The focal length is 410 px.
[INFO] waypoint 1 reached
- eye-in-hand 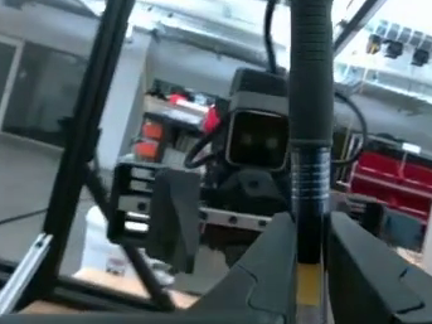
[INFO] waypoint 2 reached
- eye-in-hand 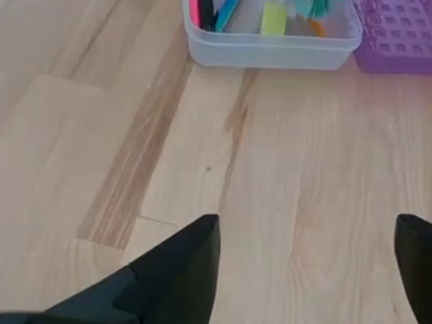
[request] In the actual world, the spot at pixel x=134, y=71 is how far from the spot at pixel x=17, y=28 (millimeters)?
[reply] 84 mm.
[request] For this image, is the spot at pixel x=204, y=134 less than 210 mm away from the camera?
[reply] Nope.
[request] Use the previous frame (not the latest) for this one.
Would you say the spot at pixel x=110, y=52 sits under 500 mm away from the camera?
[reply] Nope.
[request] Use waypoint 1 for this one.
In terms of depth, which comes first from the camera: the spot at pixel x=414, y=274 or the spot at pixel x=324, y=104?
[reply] The spot at pixel x=414, y=274.
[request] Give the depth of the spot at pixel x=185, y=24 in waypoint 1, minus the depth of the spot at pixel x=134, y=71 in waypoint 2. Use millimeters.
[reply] 4321 mm.
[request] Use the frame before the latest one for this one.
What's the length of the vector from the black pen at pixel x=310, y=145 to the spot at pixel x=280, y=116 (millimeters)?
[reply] 187 mm.
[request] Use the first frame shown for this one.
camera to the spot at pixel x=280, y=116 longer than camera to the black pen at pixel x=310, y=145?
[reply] Yep.
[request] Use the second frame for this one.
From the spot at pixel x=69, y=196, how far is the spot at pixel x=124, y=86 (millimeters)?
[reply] 85 mm.
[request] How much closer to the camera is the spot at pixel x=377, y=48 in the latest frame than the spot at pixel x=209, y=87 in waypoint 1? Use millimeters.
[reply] 4243 mm.
